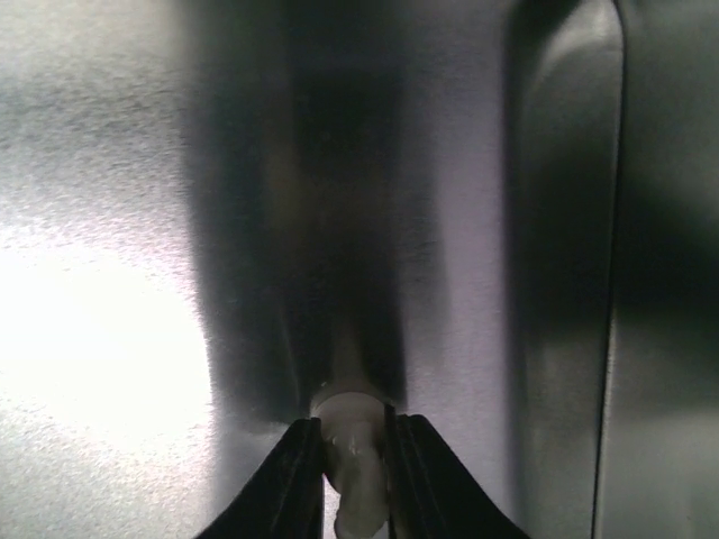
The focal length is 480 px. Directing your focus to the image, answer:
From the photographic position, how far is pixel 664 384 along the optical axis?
111mm

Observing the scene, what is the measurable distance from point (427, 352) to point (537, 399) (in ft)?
0.095

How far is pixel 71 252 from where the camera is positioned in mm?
90

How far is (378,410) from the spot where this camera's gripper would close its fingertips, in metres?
0.008

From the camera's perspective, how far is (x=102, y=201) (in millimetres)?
88

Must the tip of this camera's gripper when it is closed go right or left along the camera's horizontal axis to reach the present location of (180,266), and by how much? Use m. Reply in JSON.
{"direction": "left", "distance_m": 0.036}

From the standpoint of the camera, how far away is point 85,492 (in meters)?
0.108

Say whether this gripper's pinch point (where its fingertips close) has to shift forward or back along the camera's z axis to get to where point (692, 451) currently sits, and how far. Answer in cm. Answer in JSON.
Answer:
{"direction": "forward", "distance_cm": 2.3}

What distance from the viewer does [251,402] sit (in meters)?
0.104

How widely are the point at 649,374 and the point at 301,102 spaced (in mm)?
97

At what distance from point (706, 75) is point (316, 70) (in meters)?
0.073

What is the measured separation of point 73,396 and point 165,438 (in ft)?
0.069

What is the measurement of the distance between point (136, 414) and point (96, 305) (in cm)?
2.6

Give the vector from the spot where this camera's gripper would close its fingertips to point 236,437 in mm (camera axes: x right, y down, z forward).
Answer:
(-28, 3, 12)

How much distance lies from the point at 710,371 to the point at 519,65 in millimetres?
83

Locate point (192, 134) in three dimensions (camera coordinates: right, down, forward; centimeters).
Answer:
(-3.0, -2.4, 8.6)

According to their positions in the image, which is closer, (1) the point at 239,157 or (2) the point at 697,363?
(1) the point at 239,157

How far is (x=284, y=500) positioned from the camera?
0.202ft

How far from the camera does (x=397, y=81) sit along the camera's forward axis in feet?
0.282

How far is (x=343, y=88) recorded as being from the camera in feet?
0.280

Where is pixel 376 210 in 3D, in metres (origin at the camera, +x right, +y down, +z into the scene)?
(0.003, -0.011, 0.093)

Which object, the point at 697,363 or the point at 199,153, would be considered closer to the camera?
the point at 199,153

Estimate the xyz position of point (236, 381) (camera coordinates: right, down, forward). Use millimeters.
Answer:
(-26, 24, 102)

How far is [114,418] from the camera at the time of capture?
0.336 feet
